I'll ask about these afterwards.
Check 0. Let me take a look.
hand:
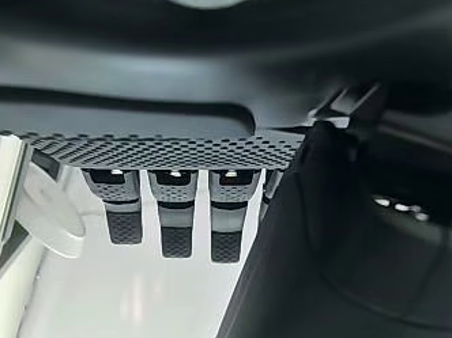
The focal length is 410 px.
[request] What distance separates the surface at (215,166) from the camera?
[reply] 4.2 in
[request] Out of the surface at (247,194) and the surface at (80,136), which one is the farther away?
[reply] the surface at (247,194)
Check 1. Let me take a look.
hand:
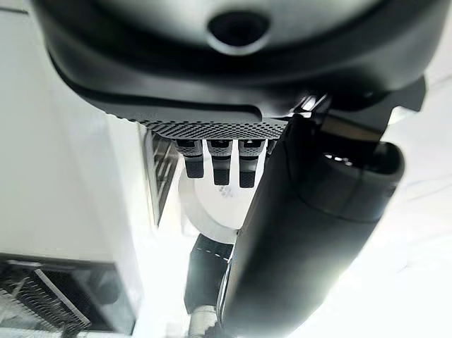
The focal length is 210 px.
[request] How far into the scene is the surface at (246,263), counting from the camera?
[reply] 2.9 in
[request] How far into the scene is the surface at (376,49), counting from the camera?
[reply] 1.8 in
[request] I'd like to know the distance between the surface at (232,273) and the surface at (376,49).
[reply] 3.2 in
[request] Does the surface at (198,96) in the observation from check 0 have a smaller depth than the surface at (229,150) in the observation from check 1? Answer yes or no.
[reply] yes
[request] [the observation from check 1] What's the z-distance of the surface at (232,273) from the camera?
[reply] 3.3 in
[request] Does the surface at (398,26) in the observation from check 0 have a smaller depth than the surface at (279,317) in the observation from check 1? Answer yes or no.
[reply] yes
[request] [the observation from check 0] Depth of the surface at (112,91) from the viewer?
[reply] 2.5 in
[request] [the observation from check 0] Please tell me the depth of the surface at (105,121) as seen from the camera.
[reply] 2.8 in
